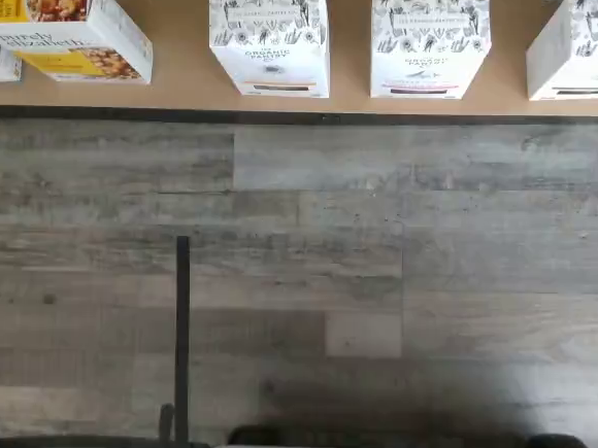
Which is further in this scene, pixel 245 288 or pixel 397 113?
pixel 245 288

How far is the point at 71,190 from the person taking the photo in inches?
36.76

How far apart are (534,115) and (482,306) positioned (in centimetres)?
26.6

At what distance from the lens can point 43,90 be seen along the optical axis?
34.38 inches

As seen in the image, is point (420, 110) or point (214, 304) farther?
point (214, 304)

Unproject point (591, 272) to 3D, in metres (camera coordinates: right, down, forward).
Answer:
(0.402, 0.067, 0.846)

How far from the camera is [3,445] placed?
0.913 m

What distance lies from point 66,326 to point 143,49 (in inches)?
16.16

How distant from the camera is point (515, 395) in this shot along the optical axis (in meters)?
0.841

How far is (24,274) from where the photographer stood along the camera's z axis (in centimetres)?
93.1

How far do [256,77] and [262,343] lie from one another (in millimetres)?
369

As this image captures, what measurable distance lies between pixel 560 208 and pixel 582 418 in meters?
0.286

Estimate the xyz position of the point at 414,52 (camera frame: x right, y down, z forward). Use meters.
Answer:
(0.120, -0.178, 0.645)

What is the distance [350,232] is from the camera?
2.904ft

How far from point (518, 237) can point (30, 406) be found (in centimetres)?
73.7

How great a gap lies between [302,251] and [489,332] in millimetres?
283

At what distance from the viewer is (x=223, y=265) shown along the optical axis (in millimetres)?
901

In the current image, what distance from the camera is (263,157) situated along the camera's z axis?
91.0 centimetres

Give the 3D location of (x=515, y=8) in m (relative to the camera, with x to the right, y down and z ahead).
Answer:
(0.285, -0.284, 0.821)

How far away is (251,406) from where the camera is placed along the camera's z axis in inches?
34.60
